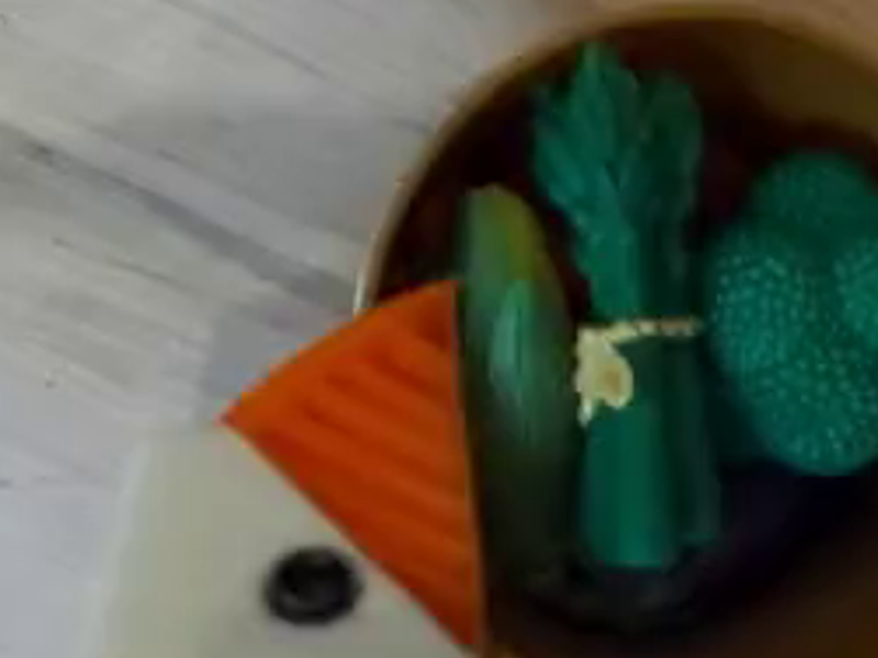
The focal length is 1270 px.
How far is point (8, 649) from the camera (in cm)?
30.8
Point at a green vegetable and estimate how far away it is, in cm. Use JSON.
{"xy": [519, 404], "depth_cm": 25.0}
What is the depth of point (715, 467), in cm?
27.0
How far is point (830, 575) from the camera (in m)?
0.281
